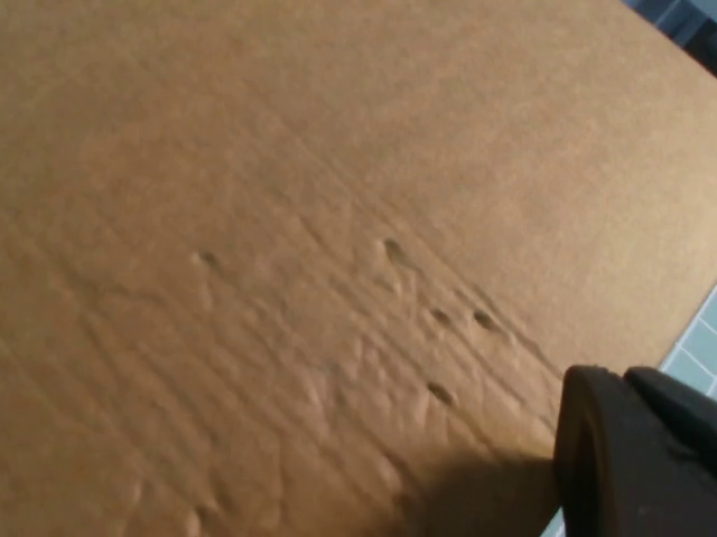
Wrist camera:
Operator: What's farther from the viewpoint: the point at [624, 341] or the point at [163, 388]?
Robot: point at [624, 341]
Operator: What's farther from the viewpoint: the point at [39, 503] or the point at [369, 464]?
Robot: point at [369, 464]
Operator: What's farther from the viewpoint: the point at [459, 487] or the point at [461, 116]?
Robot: point at [461, 116]
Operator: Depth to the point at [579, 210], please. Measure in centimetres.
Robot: 18.6
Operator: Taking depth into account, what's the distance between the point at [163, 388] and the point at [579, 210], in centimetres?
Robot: 12.0
